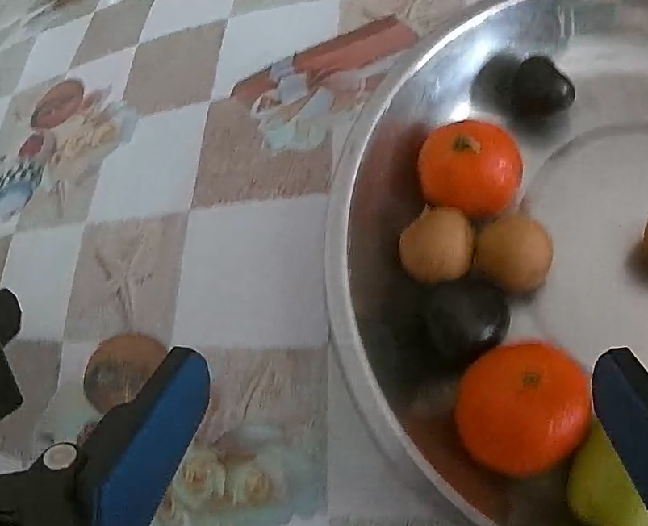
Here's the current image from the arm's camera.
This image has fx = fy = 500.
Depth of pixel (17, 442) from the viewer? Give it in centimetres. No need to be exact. Close to 20 centimetres.
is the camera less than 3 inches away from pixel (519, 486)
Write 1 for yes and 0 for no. 0
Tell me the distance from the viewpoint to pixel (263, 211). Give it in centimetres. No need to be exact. Depth: 21 centimetres.
